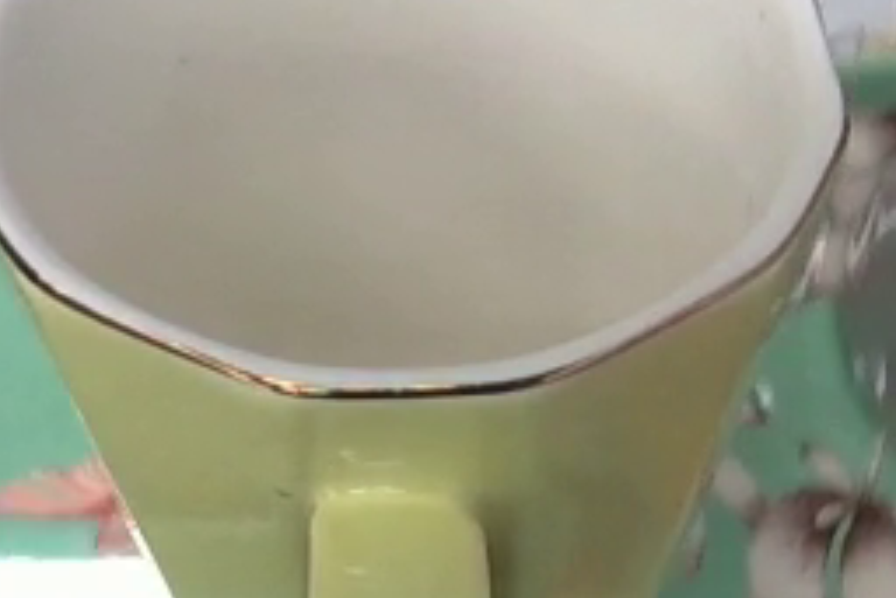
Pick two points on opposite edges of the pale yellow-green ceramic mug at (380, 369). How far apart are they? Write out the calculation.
True span ≈ 7.4 cm
Endpoints: (124, 494), (838, 147)
Span in pixels = √((838 - 124)² + (494 - 147)²) = 794 px
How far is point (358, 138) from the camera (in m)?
0.163
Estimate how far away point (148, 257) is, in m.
0.146
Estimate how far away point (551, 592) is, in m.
0.141
